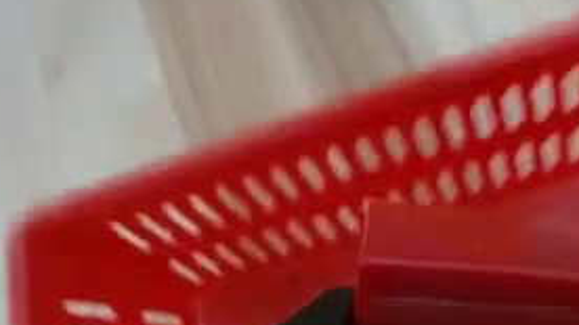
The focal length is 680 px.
- Compute the depth of the spot at (212,252) in camera coordinates. [m]
= 0.187
- Compute the depth of the red basket at pixel (259,282) in camera coordinates. [m]
= 0.199
- Compute the depth of the spot at (569,290) in camera coordinates. [m]
= 0.081
- Compute the depth of the spot at (166,40) in camera coordinates. [m]
= 0.248
- Compute the depth of the spot at (166,30) in camera coordinates. [m]
= 0.250
- Compute the depth of the spot at (326,80) in camera coordinates. [m]
= 0.218
- Camera-to-spot at (183,120) range, in m?
= 0.233
- Estimate the camera's range to the spot at (569,319). [m]
= 0.083
